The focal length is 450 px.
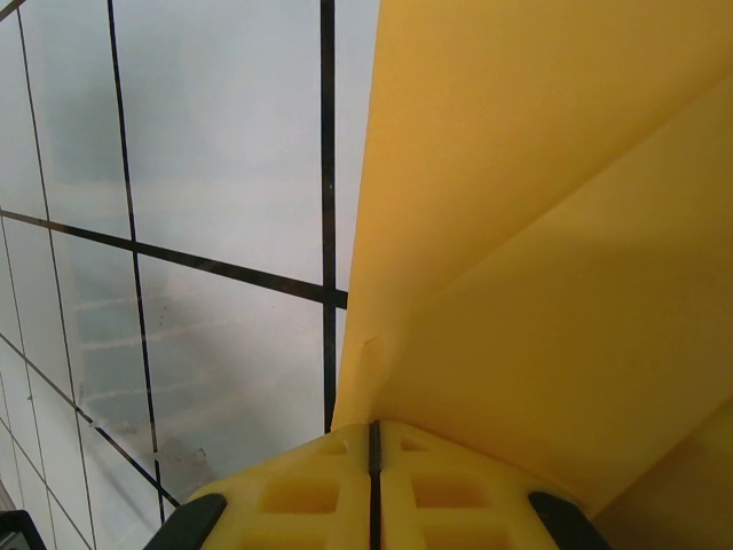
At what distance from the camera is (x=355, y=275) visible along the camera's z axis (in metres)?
0.09

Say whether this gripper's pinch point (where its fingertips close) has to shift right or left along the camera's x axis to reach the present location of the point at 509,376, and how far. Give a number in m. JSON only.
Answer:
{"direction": "right", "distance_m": 0.020}

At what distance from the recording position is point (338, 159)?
9.1 centimetres

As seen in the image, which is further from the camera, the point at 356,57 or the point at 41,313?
the point at 41,313

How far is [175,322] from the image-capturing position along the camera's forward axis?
15.0 cm

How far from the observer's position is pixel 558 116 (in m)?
0.06

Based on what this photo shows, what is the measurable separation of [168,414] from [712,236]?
17.0 centimetres

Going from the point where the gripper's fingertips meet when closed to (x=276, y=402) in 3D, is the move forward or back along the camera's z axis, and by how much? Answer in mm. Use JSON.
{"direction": "forward", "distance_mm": 26}

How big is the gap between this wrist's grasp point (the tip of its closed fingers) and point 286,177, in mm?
61

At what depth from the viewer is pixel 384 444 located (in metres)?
0.08

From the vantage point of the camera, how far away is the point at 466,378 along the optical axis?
0.250 ft

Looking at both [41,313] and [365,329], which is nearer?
[365,329]

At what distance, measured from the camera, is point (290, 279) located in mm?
107

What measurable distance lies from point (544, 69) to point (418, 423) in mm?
62

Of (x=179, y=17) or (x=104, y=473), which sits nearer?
(x=179, y=17)

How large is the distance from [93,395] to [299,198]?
0.19 m

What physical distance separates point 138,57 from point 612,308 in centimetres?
14.8

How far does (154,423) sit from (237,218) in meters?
0.11

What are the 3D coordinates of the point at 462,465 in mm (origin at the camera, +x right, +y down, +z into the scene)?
(15, 29, 70)

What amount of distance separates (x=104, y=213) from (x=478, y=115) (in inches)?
6.32

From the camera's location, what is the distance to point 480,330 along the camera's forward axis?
2.90 inches

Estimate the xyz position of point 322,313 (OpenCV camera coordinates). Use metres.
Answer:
(-0.010, 0.007, 0.101)

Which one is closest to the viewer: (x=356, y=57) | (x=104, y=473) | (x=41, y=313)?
(x=356, y=57)

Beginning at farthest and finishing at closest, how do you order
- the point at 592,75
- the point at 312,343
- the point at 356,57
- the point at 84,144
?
the point at 84,144 > the point at 312,343 > the point at 356,57 > the point at 592,75

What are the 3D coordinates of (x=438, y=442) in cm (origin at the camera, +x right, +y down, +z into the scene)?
(1.3, 2.8, 7.8)

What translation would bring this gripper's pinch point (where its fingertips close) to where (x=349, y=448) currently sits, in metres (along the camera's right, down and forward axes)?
(-0.005, -0.006, -0.016)

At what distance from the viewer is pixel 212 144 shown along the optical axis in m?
0.12
